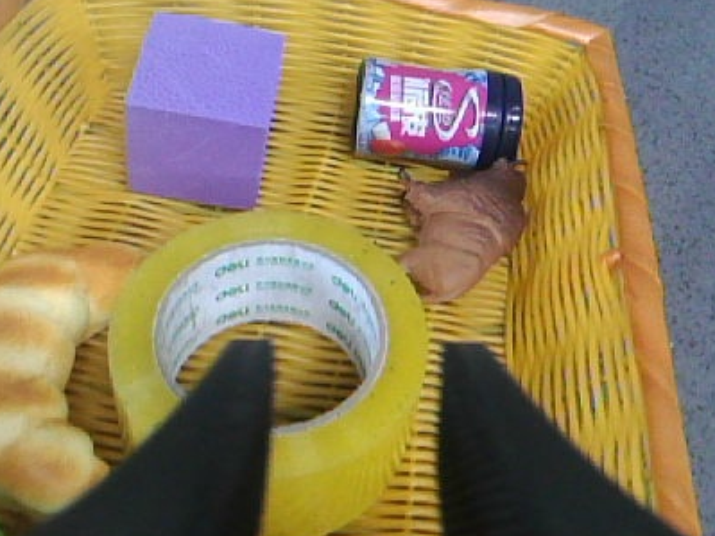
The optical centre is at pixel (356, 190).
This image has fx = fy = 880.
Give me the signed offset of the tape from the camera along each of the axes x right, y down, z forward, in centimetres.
[-4.1, 2.9, 34.3]
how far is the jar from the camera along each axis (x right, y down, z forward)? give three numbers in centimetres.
[4.1, -3.5, 41.5]
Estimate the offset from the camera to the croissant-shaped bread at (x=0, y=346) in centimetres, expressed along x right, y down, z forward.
[-12.0, 5.3, 30.0]
